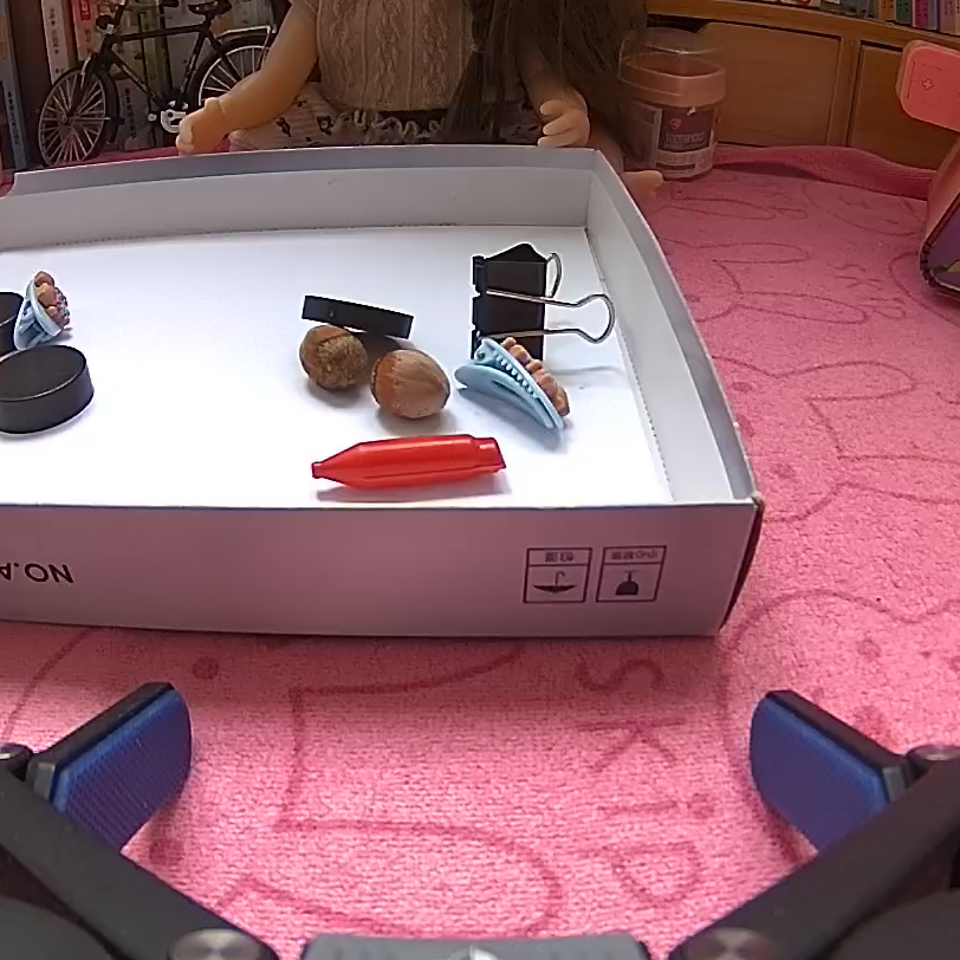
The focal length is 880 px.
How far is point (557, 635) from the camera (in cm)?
17.5
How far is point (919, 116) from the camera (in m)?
0.317
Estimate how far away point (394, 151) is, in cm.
33.2
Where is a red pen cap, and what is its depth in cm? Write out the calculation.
Position in the image: (417, 458)
Opposite edges: (312, 467), (502, 455)
Size in pixels = sqrt((502 - 312)^2 + (467 - 455)^2) = 190 px
Actual size: about 4.6 cm
Distance from the camera = focal length * actual size / size in pixels = 880 * 4.6 / 190 = 21.3 cm
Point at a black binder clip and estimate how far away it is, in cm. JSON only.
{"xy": [523, 277], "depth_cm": 24.5}
